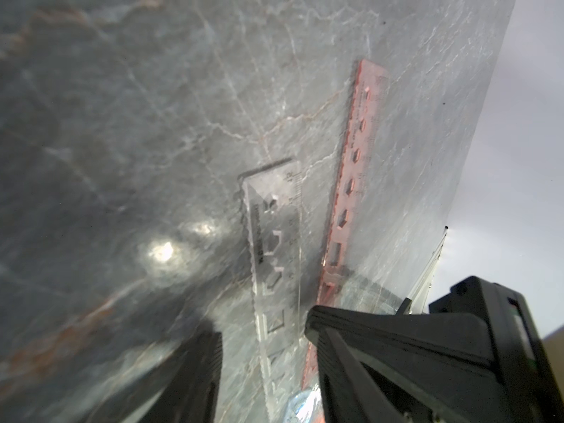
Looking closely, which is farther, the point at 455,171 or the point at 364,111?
the point at 455,171

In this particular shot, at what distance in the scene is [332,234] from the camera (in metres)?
0.145

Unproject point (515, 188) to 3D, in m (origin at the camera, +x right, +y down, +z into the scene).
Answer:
(0.387, -0.036, 0.426)

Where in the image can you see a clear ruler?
(276, 238)

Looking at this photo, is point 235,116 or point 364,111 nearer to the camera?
point 235,116

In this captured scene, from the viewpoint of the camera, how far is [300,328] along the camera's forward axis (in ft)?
0.502

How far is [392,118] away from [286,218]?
102mm

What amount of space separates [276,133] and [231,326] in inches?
3.05

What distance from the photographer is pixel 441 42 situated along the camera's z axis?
179mm

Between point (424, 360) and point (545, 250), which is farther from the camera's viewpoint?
point (545, 250)

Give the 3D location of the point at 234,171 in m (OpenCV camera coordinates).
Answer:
(-0.016, -0.013, 0.079)

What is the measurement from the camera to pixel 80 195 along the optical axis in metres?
0.050

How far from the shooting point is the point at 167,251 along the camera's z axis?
0.069m

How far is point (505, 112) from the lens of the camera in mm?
386

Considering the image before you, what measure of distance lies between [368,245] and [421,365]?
0.337ft

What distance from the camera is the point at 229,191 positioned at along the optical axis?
0.080m

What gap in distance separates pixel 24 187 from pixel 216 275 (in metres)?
0.058

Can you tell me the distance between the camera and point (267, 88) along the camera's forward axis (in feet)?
0.257
